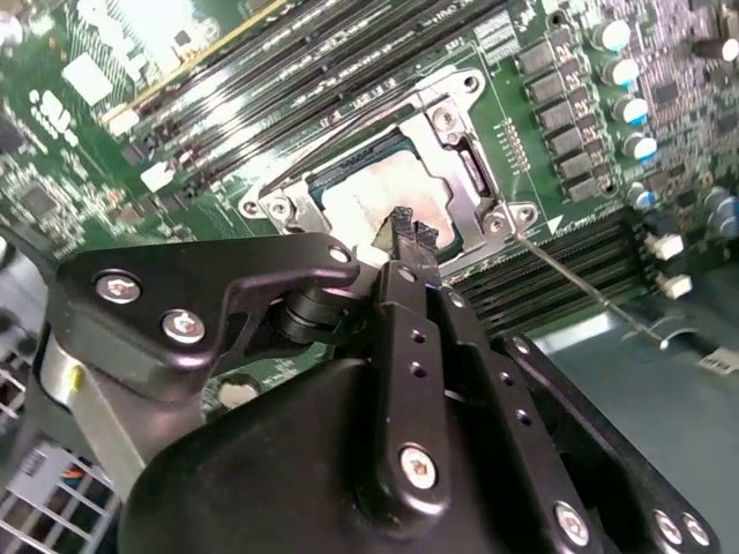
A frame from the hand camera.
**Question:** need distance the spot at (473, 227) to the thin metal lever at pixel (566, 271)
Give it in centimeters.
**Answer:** 4.6 cm

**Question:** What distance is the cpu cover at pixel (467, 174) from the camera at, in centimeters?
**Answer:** 16.7 cm

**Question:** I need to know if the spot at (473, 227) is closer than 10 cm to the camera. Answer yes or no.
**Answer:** No

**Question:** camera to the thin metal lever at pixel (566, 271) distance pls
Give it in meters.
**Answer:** 0.188 m

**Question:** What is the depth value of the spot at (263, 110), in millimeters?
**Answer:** 159 mm

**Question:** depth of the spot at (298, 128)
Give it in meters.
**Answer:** 0.163 m

